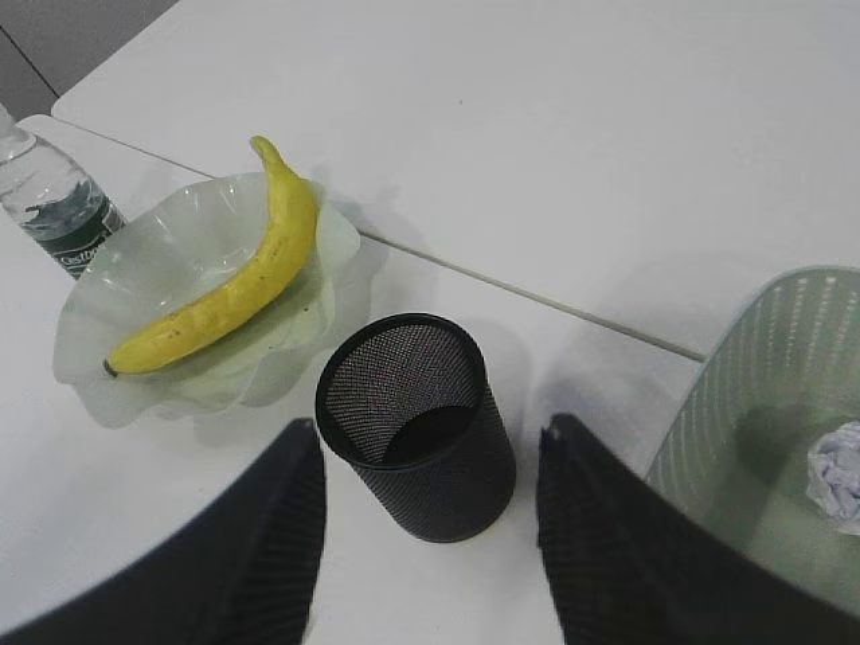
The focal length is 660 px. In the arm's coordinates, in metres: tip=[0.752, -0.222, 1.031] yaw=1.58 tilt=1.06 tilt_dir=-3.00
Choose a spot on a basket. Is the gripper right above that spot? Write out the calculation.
Basket: pixel (753, 403)
Spot straight below the gripper: (541, 643)
Error right in the picture: about 0.125 m
Error up in the picture: about 0.107 m
Picture right, in the arm's axes = (cos(yaw), sin(yaw)) = (cos(1.58), sin(1.58)) = (-0.009, 1.000)
Picture up, in the arm's axes = (-sin(yaw), cos(yaw)) = (-1.000, -0.009)
Move = error right * picture right + error up * picture up = 0.125 * (-0.009, 1.000) + 0.107 * (-1.000, -0.009) = (-0.108, 0.124) m
Target = tip + move = (0.752, -0.222) + (-0.108, 0.124) = (0.644, -0.098) m
Length of the move = sqrt((-0.108)^2 + 0.124^2) = 0.164 m
Lined up (within 0.02 m)? 0.164 >= 0.02, so no
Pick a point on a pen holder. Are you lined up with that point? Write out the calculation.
Pen holder: pixel (419, 444)
Spot straight below the gripper: (541, 643)
Error right in the picture: about -0.060 m
Error up in the picture: about 0.110 m
Picture right, in the arm's axes = (cos(yaw), sin(yaw)) = (cos(1.58), sin(1.58)) = (-0.009, 1.000)
Picture up, in the arm's axes = (-sin(yaw), cos(yaw)) = (-1.000, -0.009)
Move = error right * picture right + error up * picture up = -0.060 * (-0.009, 1.000) + 0.110 * (-1.000, -0.009) = (-0.109, -0.061) m
Target = tip + move = (0.752, -0.222) + (-0.109, -0.061) = (0.643, -0.283) m
Length of the move = sqrt((-0.109)^2 + (-0.061)^2) = 0.125 m
Lined up (within 0.02 m)? 0.125 >= 0.02, so no
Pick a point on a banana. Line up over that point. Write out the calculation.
Banana: pixel (229, 289)
Spot straight below the gripper: (541, 643)
Error right in the picture: about -0.194 m
Error up in the picture: about 0.231 m
Picture right, in the arm's axes = (cos(yaw), sin(yaw)) = (cos(1.58), sin(1.58)) = (-0.009, 1.000)
Picture up, in the arm's axes = (-sin(yaw), cos(yaw)) = (-1.000, -0.009)
Move = error right * picture right + error up * picture up = -0.194 * (-0.009, 1.000) + 0.231 * (-1.000, -0.009) = (-0.229, -0.196) m
Target = tip + move = (0.752, -0.222) + (-0.229, -0.196) = (0.523, -0.418) m
Length of the move = sqrt((-0.229)^2 + (-0.196)^2) = 0.301 m
Already lined up (within 0.02 m)? 0.301 >= 0.02, so no
